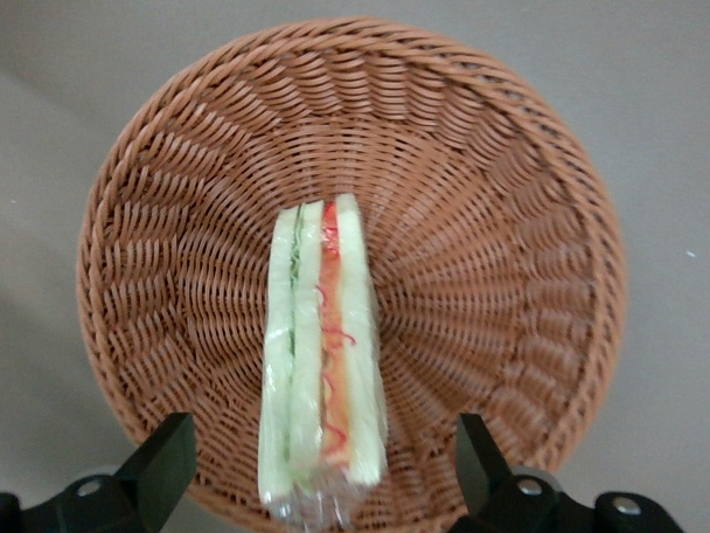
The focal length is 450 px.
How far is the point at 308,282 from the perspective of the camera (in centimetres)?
22.2

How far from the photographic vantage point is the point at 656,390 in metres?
0.287

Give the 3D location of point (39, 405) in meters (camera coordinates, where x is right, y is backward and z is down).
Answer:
(-0.231, -0.331, 0.101)

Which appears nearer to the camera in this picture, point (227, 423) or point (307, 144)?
point (307, 144)

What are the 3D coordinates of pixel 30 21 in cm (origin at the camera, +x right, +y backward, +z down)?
(-19.7, -28.2, -14.8)

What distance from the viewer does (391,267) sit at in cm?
27.4

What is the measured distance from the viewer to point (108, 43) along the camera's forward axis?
28.0 cm

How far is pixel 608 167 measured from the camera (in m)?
0.266

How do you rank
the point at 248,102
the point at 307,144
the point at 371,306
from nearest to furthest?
the point at 371,306, the point at 248,102, the point at 307,144

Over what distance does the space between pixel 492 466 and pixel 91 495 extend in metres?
0.095

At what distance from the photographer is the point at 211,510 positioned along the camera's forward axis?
269mm

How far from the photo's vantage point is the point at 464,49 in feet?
0.697

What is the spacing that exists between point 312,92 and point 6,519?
21.9 cm

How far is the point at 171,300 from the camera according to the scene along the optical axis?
11.55 inches

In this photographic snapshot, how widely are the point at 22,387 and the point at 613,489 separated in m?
0.424

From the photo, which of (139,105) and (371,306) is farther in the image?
(139,105)

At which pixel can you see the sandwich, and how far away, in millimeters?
(319,375), 197 millimeters

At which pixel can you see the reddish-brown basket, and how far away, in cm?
(512, 223), 26.8 cm

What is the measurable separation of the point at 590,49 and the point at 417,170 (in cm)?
11.8
